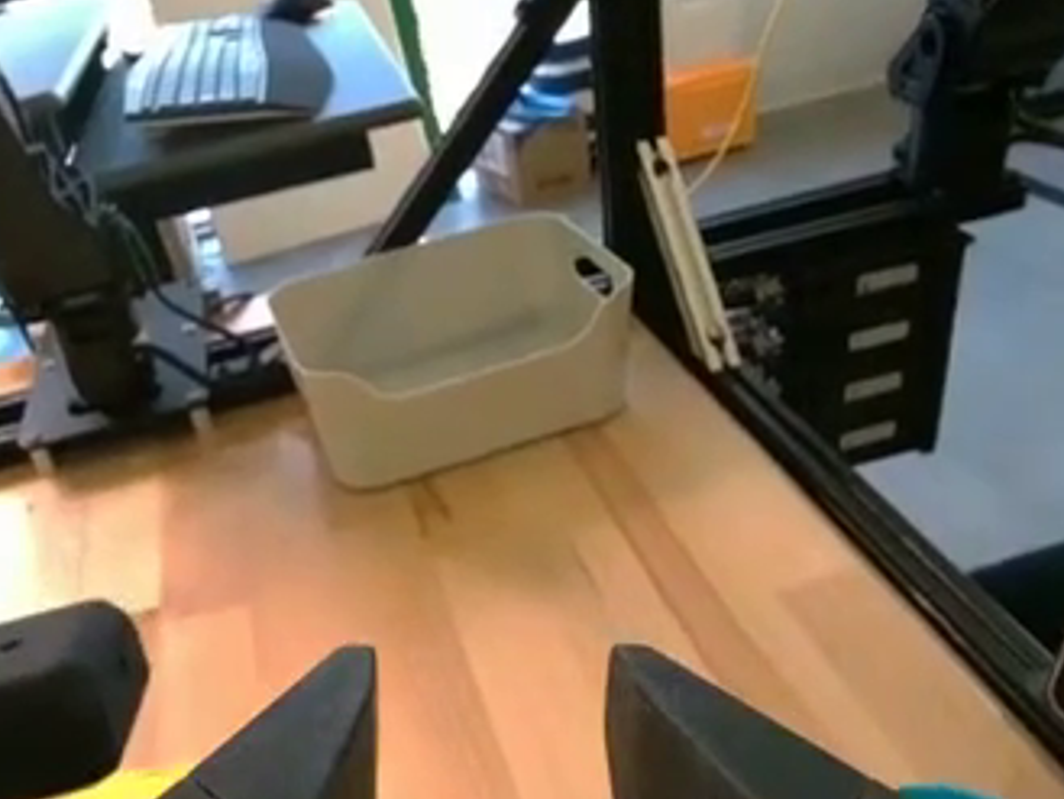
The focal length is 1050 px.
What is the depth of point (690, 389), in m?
0.62
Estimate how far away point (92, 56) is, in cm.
113.1
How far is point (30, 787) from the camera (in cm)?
23.7
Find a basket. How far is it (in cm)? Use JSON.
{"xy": [464, 334], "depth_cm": 68.9}
